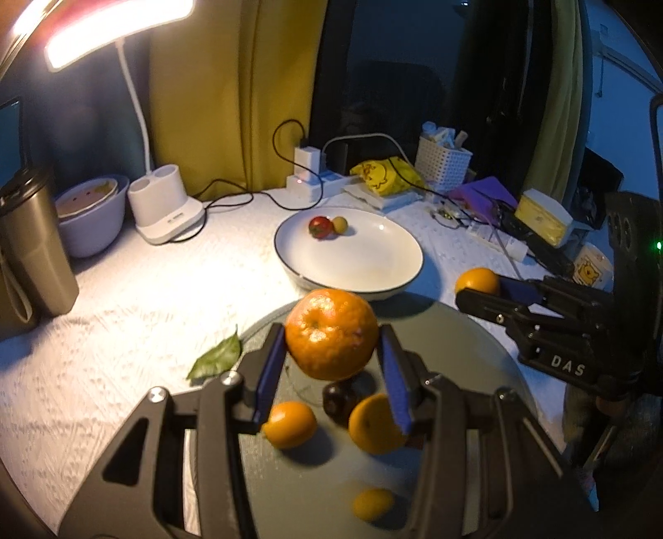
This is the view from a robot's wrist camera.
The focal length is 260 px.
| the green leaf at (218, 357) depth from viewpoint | 19.2 cm |
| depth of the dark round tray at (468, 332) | 24.4 cm |
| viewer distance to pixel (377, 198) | 42.6 cm |
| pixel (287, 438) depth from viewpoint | 13.2 cm |
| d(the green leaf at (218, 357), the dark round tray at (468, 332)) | 25.4 cm |
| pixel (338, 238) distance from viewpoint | 34.2 cm |
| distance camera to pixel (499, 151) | 82.3 cm |
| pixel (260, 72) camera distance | 29.0 cm |
